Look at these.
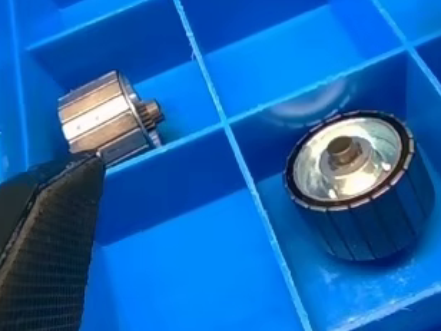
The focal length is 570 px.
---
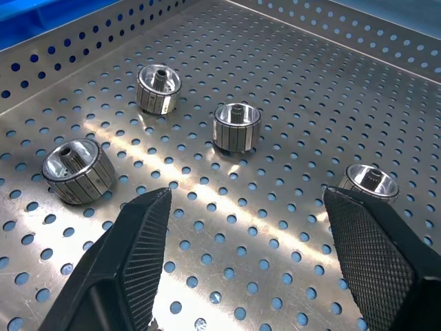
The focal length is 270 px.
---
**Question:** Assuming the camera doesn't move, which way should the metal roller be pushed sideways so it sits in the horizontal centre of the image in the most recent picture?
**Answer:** right

